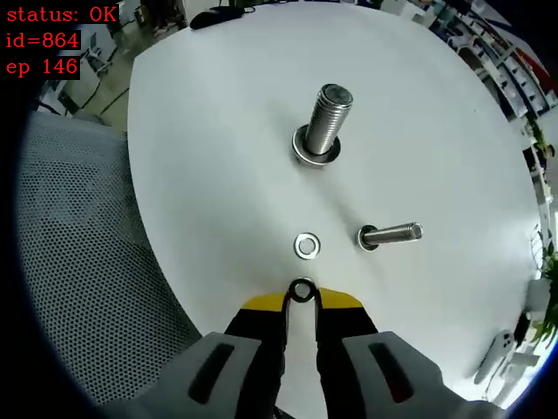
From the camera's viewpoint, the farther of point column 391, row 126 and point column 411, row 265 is point column 391, row 126.
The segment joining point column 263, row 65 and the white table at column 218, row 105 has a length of 8.1 cm.
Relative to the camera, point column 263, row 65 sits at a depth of 16.7 cm.
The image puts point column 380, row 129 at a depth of 16.0 cm.
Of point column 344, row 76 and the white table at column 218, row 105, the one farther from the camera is point column 344, row 76.
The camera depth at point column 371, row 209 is 14.2 cm.
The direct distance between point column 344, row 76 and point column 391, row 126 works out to 8.3 cm.
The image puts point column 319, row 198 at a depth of 14.0 cm.
